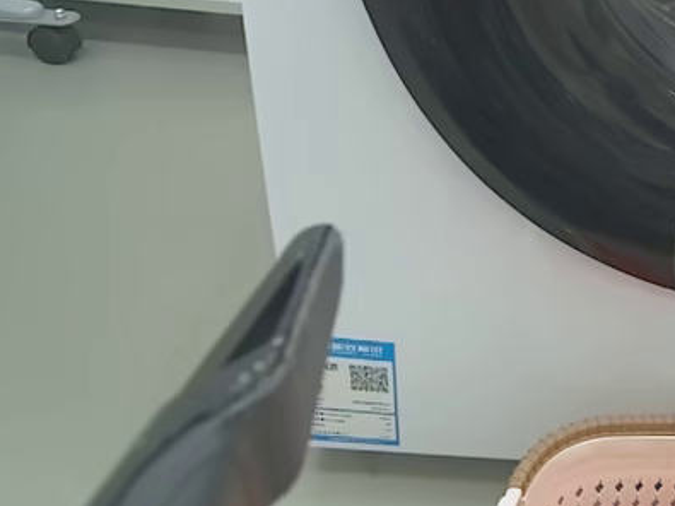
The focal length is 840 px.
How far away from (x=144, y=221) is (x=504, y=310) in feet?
1.75

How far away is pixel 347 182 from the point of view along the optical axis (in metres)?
0.50

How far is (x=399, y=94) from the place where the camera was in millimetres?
453

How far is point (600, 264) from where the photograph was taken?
0.49 meters

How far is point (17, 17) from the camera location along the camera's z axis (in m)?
1.33

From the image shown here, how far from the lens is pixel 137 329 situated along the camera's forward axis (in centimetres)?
81.6

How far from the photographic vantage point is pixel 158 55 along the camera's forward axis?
129.7 cm

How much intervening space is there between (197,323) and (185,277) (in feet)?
0.26

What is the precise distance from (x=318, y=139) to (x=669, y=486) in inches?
11.86

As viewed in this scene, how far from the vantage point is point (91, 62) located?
1.28m

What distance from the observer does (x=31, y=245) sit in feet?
3.04

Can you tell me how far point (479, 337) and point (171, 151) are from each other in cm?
63.0

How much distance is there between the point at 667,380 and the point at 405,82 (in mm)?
272

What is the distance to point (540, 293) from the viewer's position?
0.51m

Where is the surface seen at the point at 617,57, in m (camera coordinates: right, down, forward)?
(0.143, -0.101, 0.407)

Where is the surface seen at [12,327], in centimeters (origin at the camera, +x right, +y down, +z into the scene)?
(-28.7, 6.7, 82.6)

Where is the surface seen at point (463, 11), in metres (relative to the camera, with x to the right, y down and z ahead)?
(0.061, -0.117, 0.394)
